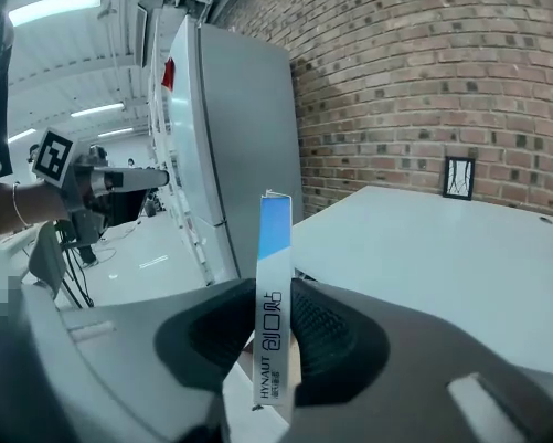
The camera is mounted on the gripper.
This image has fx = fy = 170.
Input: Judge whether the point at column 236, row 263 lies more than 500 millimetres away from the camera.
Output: Yes.
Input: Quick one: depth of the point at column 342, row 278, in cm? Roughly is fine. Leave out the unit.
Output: 26
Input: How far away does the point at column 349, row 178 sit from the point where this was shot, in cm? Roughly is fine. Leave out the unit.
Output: 77
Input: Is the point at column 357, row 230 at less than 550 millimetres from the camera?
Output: Yes.
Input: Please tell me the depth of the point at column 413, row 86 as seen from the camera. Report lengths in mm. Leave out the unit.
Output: 391
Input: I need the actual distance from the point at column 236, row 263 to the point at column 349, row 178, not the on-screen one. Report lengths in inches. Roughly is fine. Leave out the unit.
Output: 27
